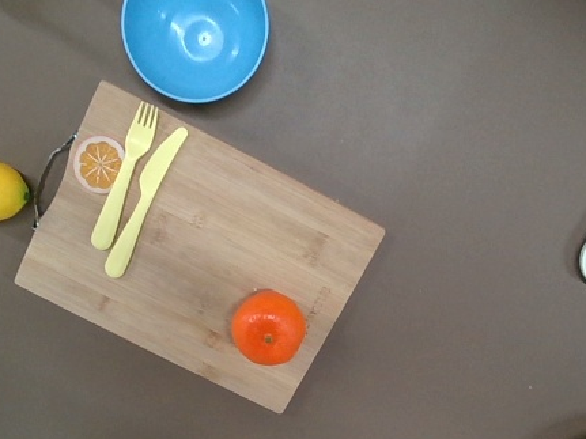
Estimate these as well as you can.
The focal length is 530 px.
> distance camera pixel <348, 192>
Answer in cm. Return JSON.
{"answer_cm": 56.6}
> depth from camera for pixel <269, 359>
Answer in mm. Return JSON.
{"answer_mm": 514}
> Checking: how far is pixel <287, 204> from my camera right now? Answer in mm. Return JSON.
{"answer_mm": 553}
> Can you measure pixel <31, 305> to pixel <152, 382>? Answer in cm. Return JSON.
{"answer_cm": 15.9}
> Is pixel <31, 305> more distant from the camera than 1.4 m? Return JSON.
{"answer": false}
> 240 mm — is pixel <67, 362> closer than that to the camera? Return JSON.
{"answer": false}
